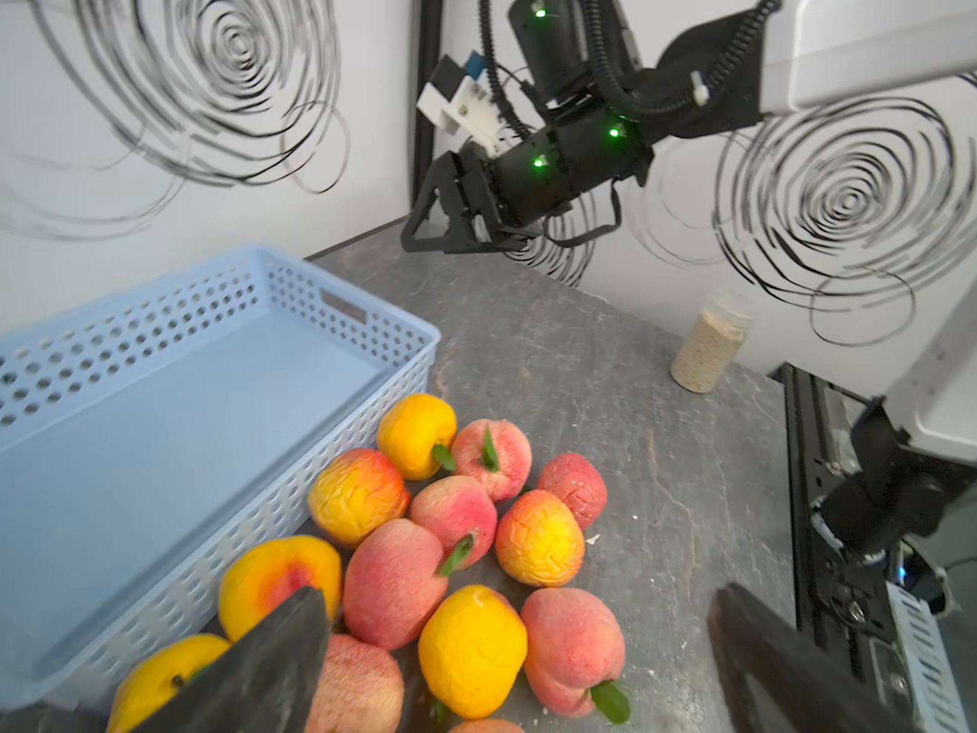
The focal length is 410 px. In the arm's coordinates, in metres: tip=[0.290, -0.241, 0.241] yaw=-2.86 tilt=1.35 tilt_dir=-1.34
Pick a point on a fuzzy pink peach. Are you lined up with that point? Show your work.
Fuzzy pink peach: at (453, 507)
Spot straight below the gripper: below the picture
Offset right in the picture ≈ -0.010 m
Offset up in the picture ≈ 0.132 m
Picture right, in the arm's axes = (cos(yaw), sin(yaw)) = (cos(-2.86), sin(-2.86)) = (-0.961, -0.278)
Picture up, in the arm's axes = (-sin(yaw), cos(yaw)) = (0.278, -0.961)
Move = offset right * picture right + offset up * picture up = -0.010 * (-0.961, -0.278) + 0.132 * (0.278, -0.961) = (0.046, -0.124) m
Goal = tip + move = (0.290, -0.241) + (0.046, -0.124) = (0.336, -0.365) m
Distance to move = sqrt(0.046^2 + (-0.124)^2) = 0.132 m
Lined up (within 0.02 m)? 0.132 >= 0.02, so no
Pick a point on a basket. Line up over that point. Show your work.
Basket: at (139, 431)
Spot straight below the gripper: below the picture
Offset right in the picture ≈ -0.290 m
Offset up in the picture ≈ 0.207 m
Picture right, in the arm's axes = (cos(yaw), sin(yaw)) = (cos(-2.86), sin(-2.86)) = (-0.961, -0.278)
Picture up, in the arm's axes = (-sin(yaw), cos(yaw)) = (0.278, -0.961)
Move = offset right * picture right + offset up * picture up = -0.290 * (-0.961, -0.278) + 0.207 * (0.278, -0.961) = (0.336, -0.118) m
Goal = tip + move = (0.290, -0.241) + (0.336, -0.118) = (0.626, -0.359) m
Distance to move = sqrt(0.336^2 + (-0.118)^2) = 0.356 m
Lined up before moving (within 0.02 m)? 0.356 >= 0.02, so no
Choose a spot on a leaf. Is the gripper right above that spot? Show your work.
Leaf: at (461, 553)
Spot straight below the gripper: below the picture
Offset right in the picture ≈ 0.001 m
Offset up in the picture ≈ 0.109 m
Picture right, in the arm's axes = (cos(yaw), sin(yaw)) = (cos(-2.86), sin(-2.86)) = (-0.961, -0.278)
Picture up, in the arm's axes = (-sin(yaw), cos(yaw)) = (0.278, -0.961)
Move = offset right * picture right + offset up * picture up = 0.001 * (-0.961, -0.278) + 0.109 * (0.278, -0.961) = (0.029, -0.105) m
Goal = tip + move = (0.290, -0.241) + (0.029, -0.105) = (0.319, -0.346) m
Distance to move = sqrt(0.029^2 + (-0.105)^2) = 0.109 m
Lined up (within 0.02 m)? 0.109 >= 0.02, so no
